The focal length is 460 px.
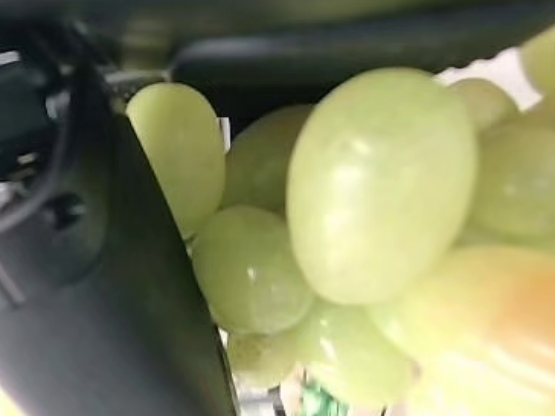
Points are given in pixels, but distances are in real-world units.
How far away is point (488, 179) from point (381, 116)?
0.033 meters

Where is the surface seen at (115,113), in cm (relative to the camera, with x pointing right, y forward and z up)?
(-2.1, 5.9, 1.3)

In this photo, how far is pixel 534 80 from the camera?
3.99 inches

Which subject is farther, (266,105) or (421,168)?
(266,105)

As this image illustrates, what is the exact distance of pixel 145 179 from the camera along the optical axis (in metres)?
0.064

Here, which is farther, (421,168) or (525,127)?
(525,127)

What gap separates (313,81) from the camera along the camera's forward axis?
0.229 feet

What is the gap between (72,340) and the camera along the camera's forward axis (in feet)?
0.184

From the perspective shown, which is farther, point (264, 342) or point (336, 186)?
point (264, 342)

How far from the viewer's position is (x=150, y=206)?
0.212 feet

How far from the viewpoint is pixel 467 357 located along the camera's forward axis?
0.236ft

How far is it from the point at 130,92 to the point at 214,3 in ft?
0.104

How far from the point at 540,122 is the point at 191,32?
0.068 metres

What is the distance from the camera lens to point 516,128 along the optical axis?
0.092 metres

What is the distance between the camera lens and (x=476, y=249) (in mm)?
82

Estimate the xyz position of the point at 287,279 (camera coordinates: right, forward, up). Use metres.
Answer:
(0.002, 0.080, -0.012)

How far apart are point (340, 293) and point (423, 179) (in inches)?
0.85

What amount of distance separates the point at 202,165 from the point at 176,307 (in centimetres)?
2.8

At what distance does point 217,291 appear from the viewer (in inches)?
3.11

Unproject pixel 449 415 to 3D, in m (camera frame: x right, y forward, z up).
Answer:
(0.031, 0.089, -0.038)
